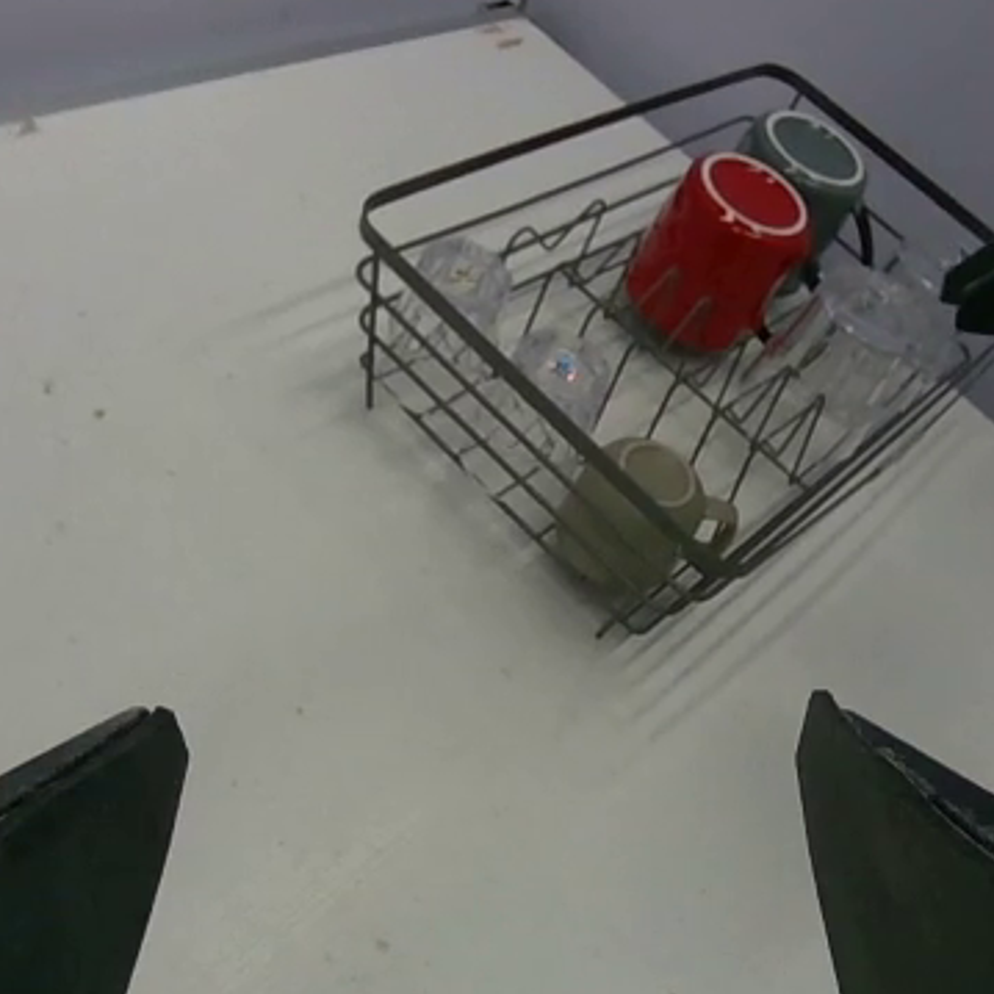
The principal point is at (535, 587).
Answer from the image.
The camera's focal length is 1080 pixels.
1. Estimate the camera-relative 3D coordinates of the mug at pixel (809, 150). Units: centimeters. Axes: x right, y down, z forward.
(17.6, -28.0, 69.0)
2. Compute the position of the red cup relative to the camera in centimeters. Axis convention: x right, y down, z forward.
(11.0, -20.1, 61.2)
